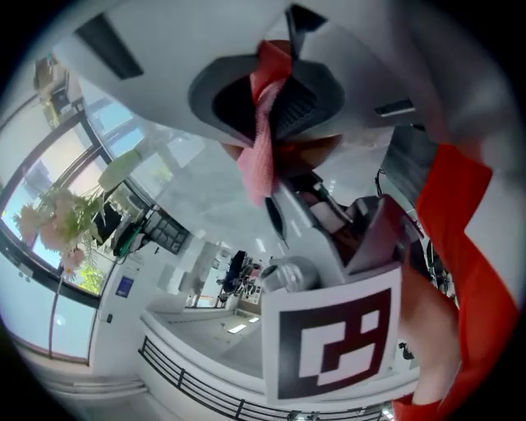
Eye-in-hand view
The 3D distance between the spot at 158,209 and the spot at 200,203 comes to 288.0cm.
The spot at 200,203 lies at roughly 33.4cm from the camera.
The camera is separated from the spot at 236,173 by 22.1cm.
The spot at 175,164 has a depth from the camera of 23.7cm.
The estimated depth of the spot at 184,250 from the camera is 276.8cm.
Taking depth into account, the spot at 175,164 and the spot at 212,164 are 10.8cm apart.
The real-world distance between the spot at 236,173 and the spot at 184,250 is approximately 336.6cm.
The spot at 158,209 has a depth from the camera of 229.9cm.
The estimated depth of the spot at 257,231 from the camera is 39.2cm.
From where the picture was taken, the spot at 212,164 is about 21.4cm away.
